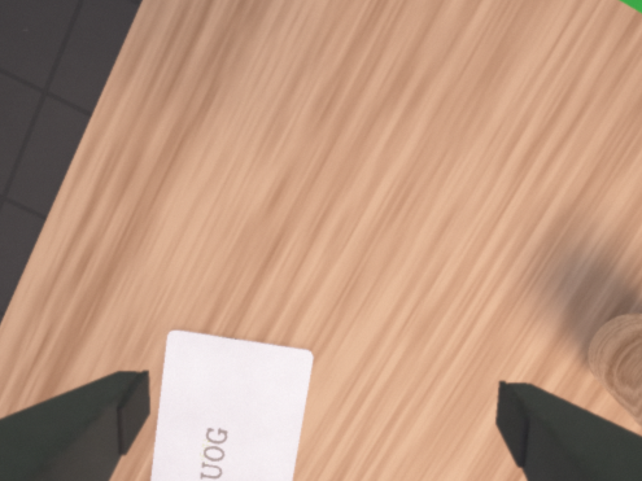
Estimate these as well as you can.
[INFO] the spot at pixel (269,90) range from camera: 0.222 m
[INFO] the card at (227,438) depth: 0.250 m
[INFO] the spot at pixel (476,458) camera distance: 0.252 m
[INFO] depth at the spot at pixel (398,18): 0.217 m
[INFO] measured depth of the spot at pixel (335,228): 0.233 m
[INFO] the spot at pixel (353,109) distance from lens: 0.224 m
